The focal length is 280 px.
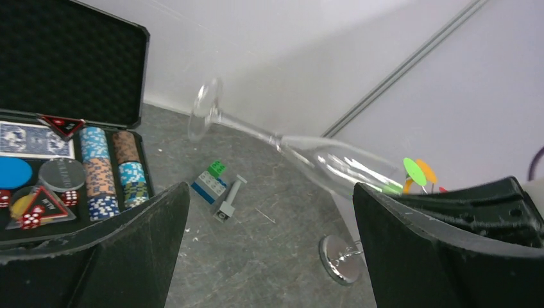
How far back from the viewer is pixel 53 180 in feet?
1.301

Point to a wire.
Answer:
(340, 258)

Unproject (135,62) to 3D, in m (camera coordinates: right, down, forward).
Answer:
(-0.287, -0.188, 0.561)

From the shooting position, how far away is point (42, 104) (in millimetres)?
460

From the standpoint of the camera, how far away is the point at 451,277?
0.067 metres

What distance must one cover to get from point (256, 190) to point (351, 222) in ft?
1.328

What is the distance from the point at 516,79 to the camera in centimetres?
74.0

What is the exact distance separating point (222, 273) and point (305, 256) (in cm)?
26.1

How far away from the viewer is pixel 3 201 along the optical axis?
352 mm

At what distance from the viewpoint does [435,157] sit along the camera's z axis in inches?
33.45

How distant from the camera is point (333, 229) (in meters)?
0.901

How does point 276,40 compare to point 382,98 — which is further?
point 382,98

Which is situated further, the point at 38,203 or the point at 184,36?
the point at 184,36

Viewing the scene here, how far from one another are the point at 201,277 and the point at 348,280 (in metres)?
0.439

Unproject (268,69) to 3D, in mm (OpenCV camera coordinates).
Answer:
(-23, -244, 795)

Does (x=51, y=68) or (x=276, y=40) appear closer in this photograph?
(x=51, y=68)

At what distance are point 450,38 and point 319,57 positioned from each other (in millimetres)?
437

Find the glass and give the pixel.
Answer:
(334, 163)

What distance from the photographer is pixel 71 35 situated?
483 mm
